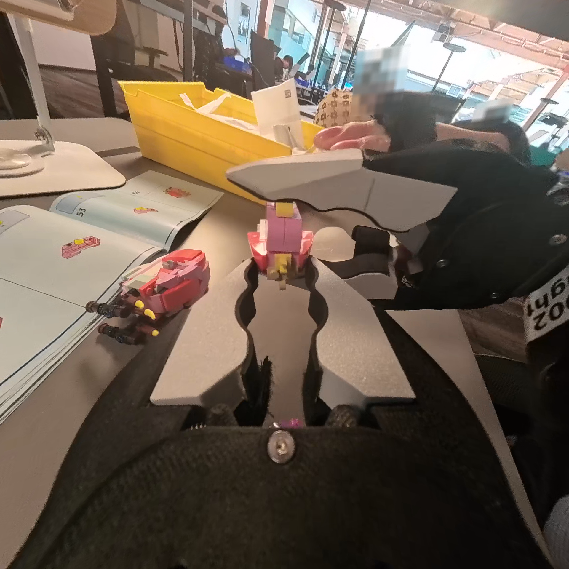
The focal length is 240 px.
Taking depth into account, the surface at (75, 289) and the table @ (55, 415) are four inches apart.
The table @ (55, 415) is at a depth of five inches.
Measured in 3D, the distance from the surface at (131, 74) to the surface at (320, 205) is one hundred twenty inches.
The Euclidean distance from the surface at (333, 42) to the surface at (41, 319) measures two hundred sixty-one inches.
When the surface at (41, 319) and the surface at (320, 205) are compared by camera distance, the farther is the surface at (41, 319).
In camera coordinates, the surface at (333, 42) has a depth of one hundred eighty-four inches.
Between the surface at (131, 74) and the surface at (177, 404), the one more in the foreground is the surface at (177, 404).
Between the surface at (80, 62) and the surface at (75, 289), the one lying at greater depth is the surface at (80, 62).
